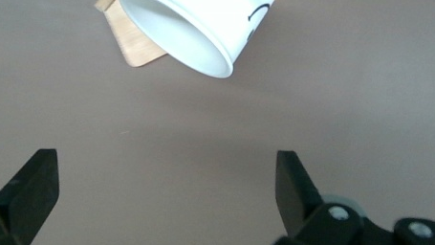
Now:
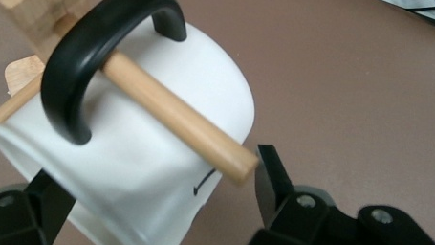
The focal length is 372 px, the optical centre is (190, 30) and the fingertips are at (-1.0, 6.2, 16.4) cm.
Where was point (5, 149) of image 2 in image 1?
[130, 4]
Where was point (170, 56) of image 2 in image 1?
out of view
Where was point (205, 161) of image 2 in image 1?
out of view
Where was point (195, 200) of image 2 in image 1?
[249, 24]
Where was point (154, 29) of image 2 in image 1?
out of view
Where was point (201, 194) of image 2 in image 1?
[252, 21]
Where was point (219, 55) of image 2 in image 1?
out of view
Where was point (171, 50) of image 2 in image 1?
out of view
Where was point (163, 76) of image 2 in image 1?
out of view
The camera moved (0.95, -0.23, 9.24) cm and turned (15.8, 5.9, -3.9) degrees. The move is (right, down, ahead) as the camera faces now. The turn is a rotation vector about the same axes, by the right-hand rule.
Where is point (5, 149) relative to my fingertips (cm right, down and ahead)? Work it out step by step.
In image 1: (130, 4)
Lens distortion: small
Corrected for the turn = (130, 4) rotated by (-15.8, -5.9, 3.9) degrees = (87, 103)
Shift in x = 87 - 5 = 82 px
Pixels from centre = 87 - 190 = -103 px
Depth = (focal length * move right - pixels from centre * move ahead) / shift = (372 * 0.95 - (-103) * 9.24) / 82 = (353.4 - (-951.72)) / 82 = 1305.12 / 82 = 15.9 cm
Right of the camera = (x - centre x) * depth / focal length = (5 - 190) * 15.9 / 372 = -7.9 cm
Down from the camera = (y - centre y) * depth / focal length = (149 - 30) * 15.9 / 372 = 5.1 cm
Offset = (right, down, depth) - fingertips = (-7.9, 5.1, 15.9) - (-1.0, 6.2, 16.4) = (-6.9, -1.1, -0.5) cm
Between the fingers? no
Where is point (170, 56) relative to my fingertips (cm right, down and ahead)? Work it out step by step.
In image 1: out of view, so can't triangulate
Depth by eye: about 15.7 cm
Right of the camera = (x - centre x) * depth / focal length = (170 - 190) * 15.7 / 372 = -0.8 cm
Down from the camera = (y - centre y) * depth / focal length = (56 - 30) * 15.7 / 372 = 1.1 cm
Offset = (right, down, depth) - fingertips = (-0.8, 1.1, 15.7) - (-1.0, 6.2, 16.4) = (0.2, -5.1, -0.7) cm
Between the fingers? no
